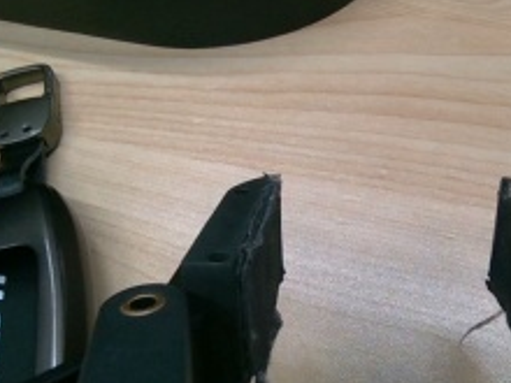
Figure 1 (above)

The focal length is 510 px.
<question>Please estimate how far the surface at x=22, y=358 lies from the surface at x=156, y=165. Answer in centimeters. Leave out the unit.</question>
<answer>6.4</answer>
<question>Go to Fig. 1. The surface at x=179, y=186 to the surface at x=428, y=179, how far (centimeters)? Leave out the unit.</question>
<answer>7.3</answer>
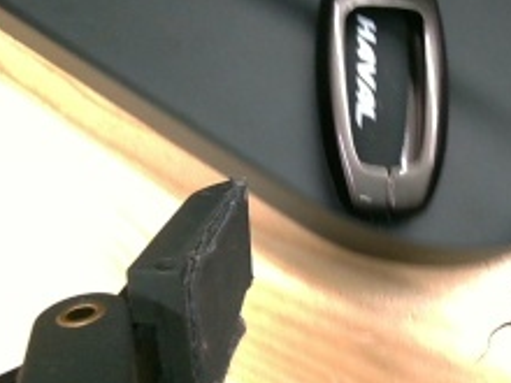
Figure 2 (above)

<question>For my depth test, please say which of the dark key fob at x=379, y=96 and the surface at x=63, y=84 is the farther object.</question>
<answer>surface at x=63, y=84</answer>
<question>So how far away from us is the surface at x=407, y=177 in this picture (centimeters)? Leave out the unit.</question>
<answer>14.3</answer>
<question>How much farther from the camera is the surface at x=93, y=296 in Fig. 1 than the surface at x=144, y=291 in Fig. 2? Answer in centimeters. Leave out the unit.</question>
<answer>6.7</answer>
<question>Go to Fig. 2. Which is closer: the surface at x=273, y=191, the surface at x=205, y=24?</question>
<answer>surface at x=273, y=191</answer>
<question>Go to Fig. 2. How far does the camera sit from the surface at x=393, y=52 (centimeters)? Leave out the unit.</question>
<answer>15.5</answer>
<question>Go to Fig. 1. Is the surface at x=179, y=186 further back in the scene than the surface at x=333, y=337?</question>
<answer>yes</answer>
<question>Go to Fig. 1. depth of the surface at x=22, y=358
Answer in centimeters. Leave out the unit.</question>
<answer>12.4</answer>
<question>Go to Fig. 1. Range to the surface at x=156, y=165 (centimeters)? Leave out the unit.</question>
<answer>16.2</answer>
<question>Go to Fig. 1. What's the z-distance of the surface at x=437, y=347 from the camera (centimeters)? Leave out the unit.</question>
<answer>11.3</answer>
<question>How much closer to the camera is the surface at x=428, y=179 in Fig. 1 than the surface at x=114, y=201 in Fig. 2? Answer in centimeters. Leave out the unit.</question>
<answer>2.2</answer>
